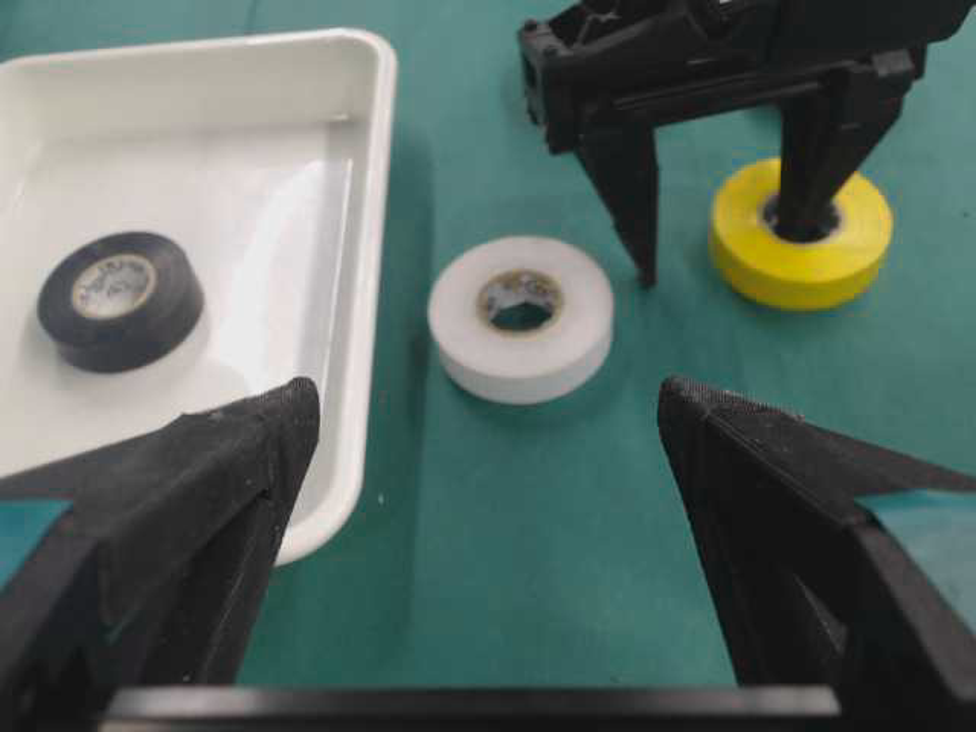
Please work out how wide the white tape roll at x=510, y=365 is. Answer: Somewhere near 74 mm.
